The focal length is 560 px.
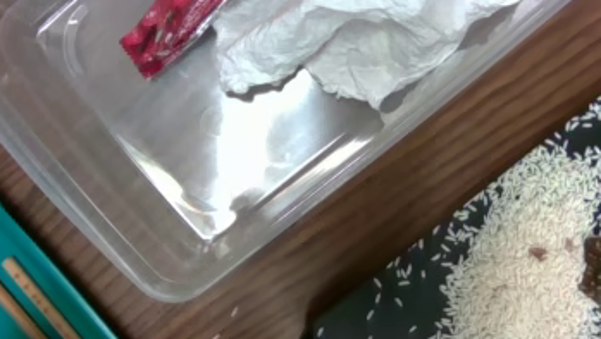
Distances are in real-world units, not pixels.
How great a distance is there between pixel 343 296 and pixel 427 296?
0.052m

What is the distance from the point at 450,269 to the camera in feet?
1.103

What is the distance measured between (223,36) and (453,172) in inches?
6.20

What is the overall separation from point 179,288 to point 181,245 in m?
0.099

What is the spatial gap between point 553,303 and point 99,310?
11.04 inches

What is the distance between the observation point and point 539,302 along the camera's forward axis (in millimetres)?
336

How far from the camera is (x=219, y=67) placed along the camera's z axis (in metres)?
0.309

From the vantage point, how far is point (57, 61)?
33.3 cm

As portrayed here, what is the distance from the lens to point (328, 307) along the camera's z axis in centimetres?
34.0

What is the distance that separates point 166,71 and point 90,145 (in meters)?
0.062

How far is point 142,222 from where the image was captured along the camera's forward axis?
13.04 inches

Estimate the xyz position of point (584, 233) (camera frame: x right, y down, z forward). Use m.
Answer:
(0.176, 0.039, 0.336)

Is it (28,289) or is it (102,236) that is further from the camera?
(28,289)

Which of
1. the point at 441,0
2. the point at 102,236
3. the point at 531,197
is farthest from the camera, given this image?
the point at 531,197

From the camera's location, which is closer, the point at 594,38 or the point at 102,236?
the point at 102,236

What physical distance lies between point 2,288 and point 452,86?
0.945ft

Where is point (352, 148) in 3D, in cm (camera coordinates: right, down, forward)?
(3.1, -1.2, 33.7)

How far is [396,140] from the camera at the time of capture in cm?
31.0

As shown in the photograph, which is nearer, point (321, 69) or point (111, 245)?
point (111, 245)

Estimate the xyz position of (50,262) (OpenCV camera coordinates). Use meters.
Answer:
(-0.145, 0.054, 0.325)

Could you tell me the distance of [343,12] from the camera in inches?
10.99

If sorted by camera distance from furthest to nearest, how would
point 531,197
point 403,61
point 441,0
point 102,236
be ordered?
point 531,197
point 403,61
point 441,0
point 102,236

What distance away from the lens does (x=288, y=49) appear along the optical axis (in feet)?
0.972
